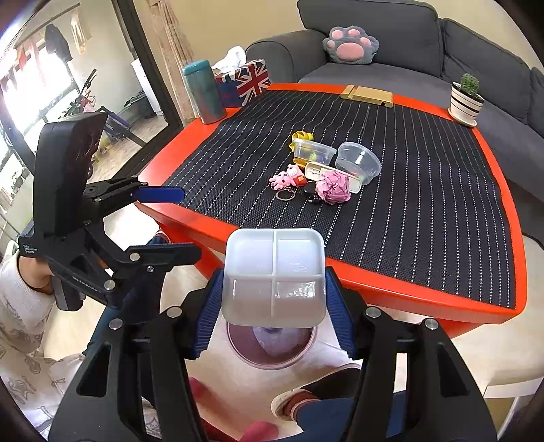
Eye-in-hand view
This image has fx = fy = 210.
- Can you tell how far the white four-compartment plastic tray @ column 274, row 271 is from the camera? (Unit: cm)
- 11.2cm.
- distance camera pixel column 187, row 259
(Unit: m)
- 0.138m.
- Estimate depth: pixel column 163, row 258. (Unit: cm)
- 12.5cm.
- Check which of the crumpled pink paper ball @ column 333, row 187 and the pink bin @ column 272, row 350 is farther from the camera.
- The pink bin.
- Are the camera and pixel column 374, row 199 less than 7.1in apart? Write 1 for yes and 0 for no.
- 0
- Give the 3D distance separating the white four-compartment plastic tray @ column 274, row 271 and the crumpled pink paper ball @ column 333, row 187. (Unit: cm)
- 14.1cm.
